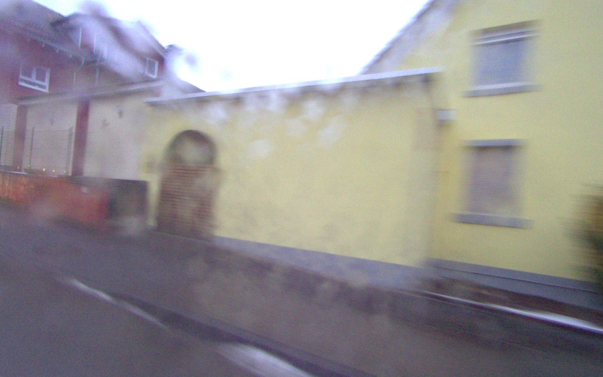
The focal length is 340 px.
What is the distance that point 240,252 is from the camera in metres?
7.75

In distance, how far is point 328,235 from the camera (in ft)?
22.6

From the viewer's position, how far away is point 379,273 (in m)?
6.35

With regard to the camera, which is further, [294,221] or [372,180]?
[294,221]

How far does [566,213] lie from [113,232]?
9.78 meters

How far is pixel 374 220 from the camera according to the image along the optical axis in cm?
649

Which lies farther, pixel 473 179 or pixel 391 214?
pixel 473 179

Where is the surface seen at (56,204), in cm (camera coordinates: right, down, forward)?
(-665, 41, 913)

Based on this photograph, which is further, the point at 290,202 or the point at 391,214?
the point at 290,202

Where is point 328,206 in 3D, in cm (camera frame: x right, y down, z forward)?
(53, 36, 694)

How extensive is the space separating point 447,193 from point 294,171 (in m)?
3.45

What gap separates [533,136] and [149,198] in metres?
9.18

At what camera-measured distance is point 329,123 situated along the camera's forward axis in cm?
706

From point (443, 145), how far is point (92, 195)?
8.45m

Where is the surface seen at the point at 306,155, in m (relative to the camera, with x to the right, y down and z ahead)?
(0.11, -0.67, 7.23)

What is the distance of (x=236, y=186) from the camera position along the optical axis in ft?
26.2

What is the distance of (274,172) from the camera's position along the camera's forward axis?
755 centimetres

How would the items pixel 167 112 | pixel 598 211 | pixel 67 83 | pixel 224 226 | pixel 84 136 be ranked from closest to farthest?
pixel 598 211 < pixel 224 226 < pixel 167 112 < pixel 84 136 < pixel 67 83

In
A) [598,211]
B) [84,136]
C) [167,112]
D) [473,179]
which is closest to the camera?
[598,211]

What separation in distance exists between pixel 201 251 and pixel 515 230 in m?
6.60

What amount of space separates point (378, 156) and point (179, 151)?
21.3 feet

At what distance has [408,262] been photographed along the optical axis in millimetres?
6121

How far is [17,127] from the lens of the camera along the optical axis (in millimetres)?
14113
